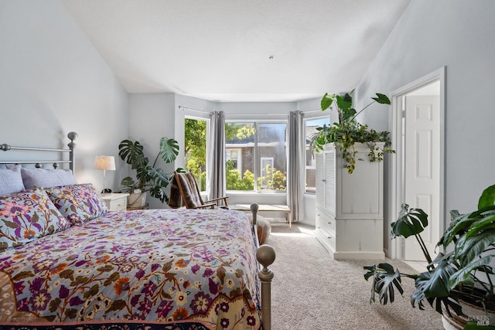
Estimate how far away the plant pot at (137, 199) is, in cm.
389.3
